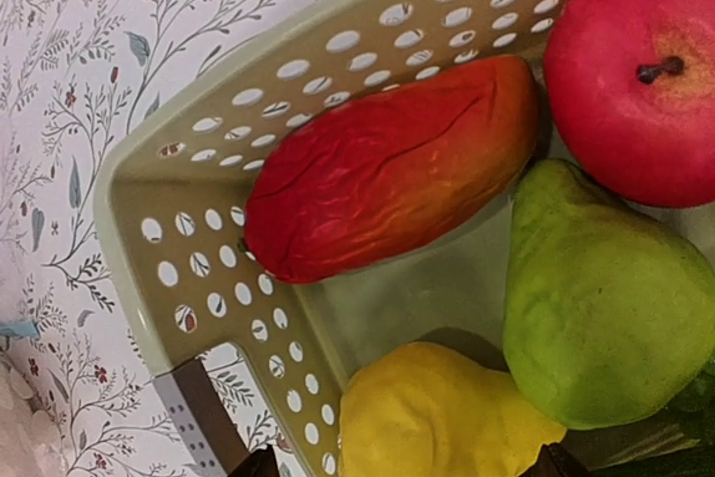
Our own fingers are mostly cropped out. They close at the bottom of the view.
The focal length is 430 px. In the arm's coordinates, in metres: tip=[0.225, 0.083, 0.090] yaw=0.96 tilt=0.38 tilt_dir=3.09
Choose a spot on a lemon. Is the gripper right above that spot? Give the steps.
Lemon: at (424, 452)
Going straight down, the gripper lands at: (422, 422)
Offset right in the picture ≈ 0.001 m
Offset up in the picture ≈ -0.009 m
Picture right, in the arm's axes = (cos(yaw), sin(yaw)) = (cos(0.96), sin(0.96)) = (0.574, 0.819)
Picture up, in the arm's axes = (-sin(yaw), cos(yaw)) = (-0.819, 0.574)
Move = offset right * picture right + offset up * picture up = 0.001 * (0.574, 0.819) + (-0.009) * (-0.819, 0.574) = (0.008, -0.004) m
Target = tip + move = (0.225, 0.083) + (0.008, -0.004) = (0.233, 0.079) m
Length of the move = sqrt(0.008^2 + (-0.004)^2) = 0.009 m
Lined up (within 0.02 m)? 0.009 < 0.02, so yes
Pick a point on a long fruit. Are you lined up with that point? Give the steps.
Long fruit: at (386, 167)
Going straight down, the gripper lands at: (422, 422)
Offset right in the picture ≈ -0.010 m
Offset up in the picture ≈ 0.072 m
Picture right, in the arm's axes = (cos(yaw), sin(yaw)) = (cos(0.96), sin(0.96)) = (0.574, 0.819)
Picture up, in the arm's axes = (-sin(yaw), cos(yaw)) = (-0.819, 0.574)
Move = offset right * picture right + offset up * picture up = -0.010 * (0.574, 0.819) + 0.072 * (-0.819, 0.574) = (-0.065, 0.033) m
Target = tip + move = (0.225, 0.083) + (-0.065, 0.033) = (0.160, 0.116) m
Length of the move = sqrt((-0.065)^2 + 0.033^2) = 0.073 m
Lined up (within 0.02 m)? 0.073 >= 0.02, so no
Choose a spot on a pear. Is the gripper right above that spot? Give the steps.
Pear: at (597, 304)
Going straight down, the gripper lands at: (422, 422)
Offset right in the picture ≈ 0.046 m
Offset up in the picture ≈ 0.037 m
Picture right, in the arm's axes = (cos(yaw), sin(yaw)) = (cos(0.96), sin(0.96)) = (0.574, 0.819)
Picture up, in the arm's axes = (-sin(yaw), cos(yaw)) = (-0.819, 0.574)
Move = offset right * picture right + offset up * picture up = 0.046 * (0.574, 0.819) + 0.037 * (-0.819, 0.574) = (-0.004, 0.059) m
Target = tip + move = (0.225, 0.083) + (-0.004, 0.059) = (0.221, 0.142) m
Length of the move = sqrt((-0.004)^2 + 0.059^2) = 0.059 m
Lined up (within 0.02 m)? 0.059 >= 0.02, so no
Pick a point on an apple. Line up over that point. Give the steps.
Apple: at (660, 80)
Going straight down, the gripper lands at: (422, 422)
Offset right in the picture ≈ 0.063 m
Offset up in the picture ≈ 0.093 m
Picture right, in the arm's axes = (cos(yaw), sin(yaw)) = (cos(0.96), sin(0.96)) = (0.574, 0.819)
Picture up, in the arm's axes = (-sin(yaw), cos(yaw)) = (-0.819, 0.574)
Move = offset right * picture right + offset up * picture up = 0.063 * (0.574, 0.819) + 0.093 * (-0.819, 0.574) = (-0.040, 0.105) m
Target = tip + move = (0.225, 0.083) + (-0.040, 0.105) = (0.185, 0.188) m
Length of the move = sqrt((-0.040)^2 + 0.105^2) = 0.112 m
Lined up before moving (within 0.02 m)? 0.112 >= 0.02, so no
